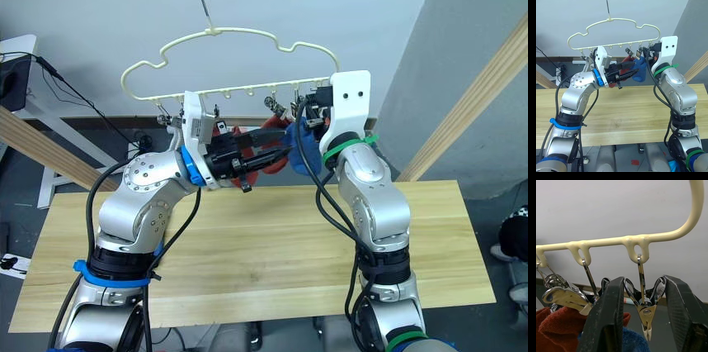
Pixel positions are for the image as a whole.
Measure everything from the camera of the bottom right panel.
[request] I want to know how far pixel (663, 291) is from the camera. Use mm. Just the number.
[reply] 93
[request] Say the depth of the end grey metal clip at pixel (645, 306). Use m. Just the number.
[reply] 0.107
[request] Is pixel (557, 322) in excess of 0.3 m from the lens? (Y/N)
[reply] N.
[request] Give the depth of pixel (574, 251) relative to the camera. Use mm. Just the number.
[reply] 118
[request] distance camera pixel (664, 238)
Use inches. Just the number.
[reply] 3.8
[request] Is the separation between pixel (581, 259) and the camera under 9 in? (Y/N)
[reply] Y.
